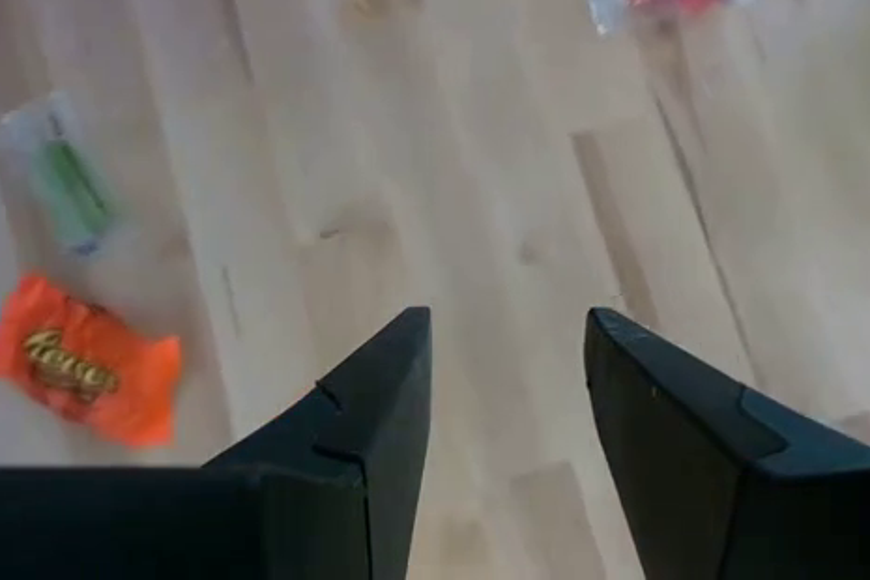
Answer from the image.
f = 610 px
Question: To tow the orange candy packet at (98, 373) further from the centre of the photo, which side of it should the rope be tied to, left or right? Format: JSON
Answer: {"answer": "left"}

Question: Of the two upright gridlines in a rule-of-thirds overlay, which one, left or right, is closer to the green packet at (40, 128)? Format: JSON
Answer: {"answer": "left"}

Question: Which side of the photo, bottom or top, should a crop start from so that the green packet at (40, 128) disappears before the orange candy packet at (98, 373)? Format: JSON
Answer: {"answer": "top"}

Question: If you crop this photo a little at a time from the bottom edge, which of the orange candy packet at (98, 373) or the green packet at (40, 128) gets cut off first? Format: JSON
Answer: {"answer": "the orange candy packet"}

